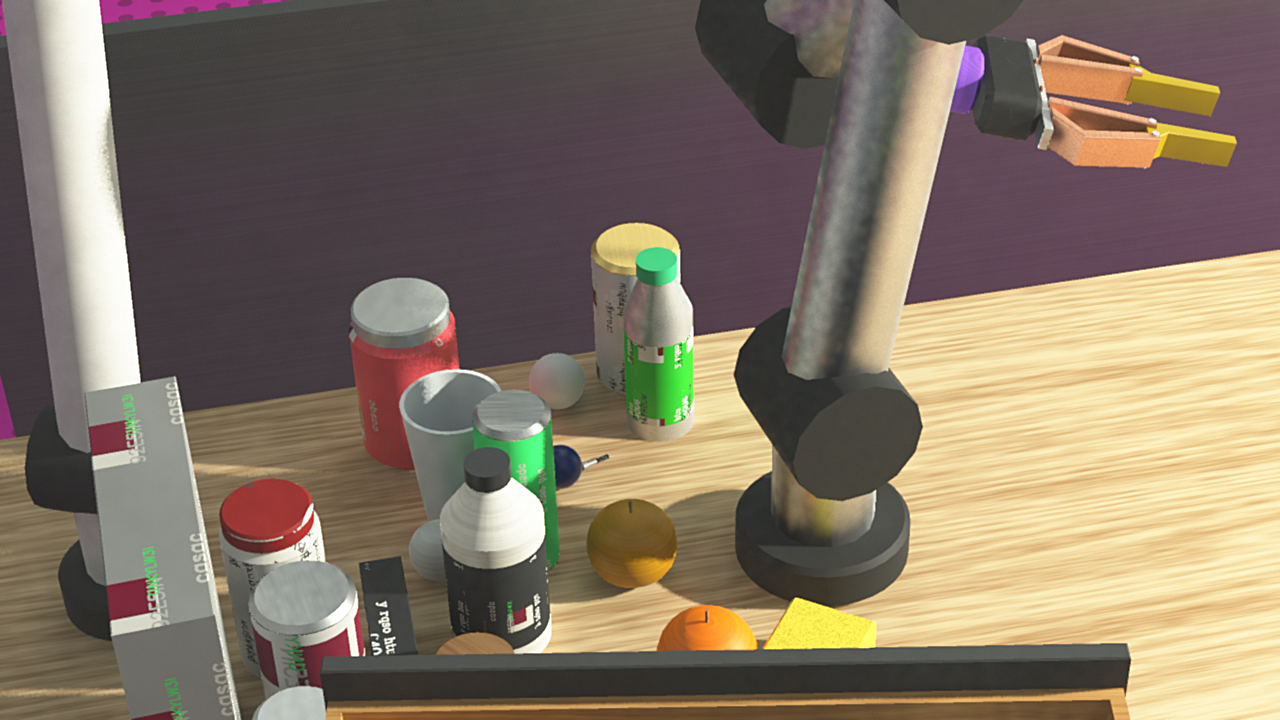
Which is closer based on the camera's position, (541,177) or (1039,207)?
(541,177)

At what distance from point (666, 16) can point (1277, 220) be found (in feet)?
2.198

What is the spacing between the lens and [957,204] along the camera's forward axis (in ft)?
6.719

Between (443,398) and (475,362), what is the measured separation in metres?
0.462

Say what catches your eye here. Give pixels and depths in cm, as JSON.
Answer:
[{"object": "box", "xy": [157, 557], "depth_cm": 118.1}, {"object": "can", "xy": [303, 622], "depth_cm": 135.0}]

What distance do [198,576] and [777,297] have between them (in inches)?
38.77

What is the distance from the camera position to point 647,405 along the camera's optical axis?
164.9cm

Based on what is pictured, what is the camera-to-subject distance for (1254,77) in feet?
6.668

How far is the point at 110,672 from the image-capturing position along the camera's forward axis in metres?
1.491

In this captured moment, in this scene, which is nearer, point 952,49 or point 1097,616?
point 952,49

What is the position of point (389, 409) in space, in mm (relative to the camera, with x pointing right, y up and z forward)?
(-181, -36, 1609)

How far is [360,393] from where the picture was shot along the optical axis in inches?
63.86

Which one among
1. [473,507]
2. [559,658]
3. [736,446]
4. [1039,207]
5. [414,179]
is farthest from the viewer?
[1039,207]

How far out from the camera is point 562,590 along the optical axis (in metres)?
1.543

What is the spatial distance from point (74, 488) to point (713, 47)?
1.655ft

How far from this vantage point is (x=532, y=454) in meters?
1.482

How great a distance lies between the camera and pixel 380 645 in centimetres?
140.8

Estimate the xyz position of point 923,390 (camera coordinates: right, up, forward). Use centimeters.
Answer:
(21.8, -2.3, 170.9)
